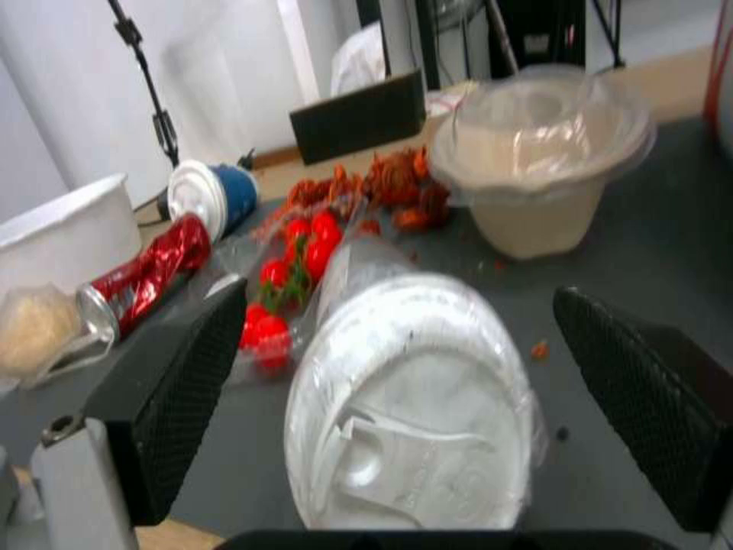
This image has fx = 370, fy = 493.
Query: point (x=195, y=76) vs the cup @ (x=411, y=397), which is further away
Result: point (x=195, y=76)
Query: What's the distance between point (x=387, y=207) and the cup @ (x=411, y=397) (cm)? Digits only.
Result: 32.5
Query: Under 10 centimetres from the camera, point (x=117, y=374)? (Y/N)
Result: Y
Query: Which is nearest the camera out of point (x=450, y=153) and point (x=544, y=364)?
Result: point (x=544, y=364)
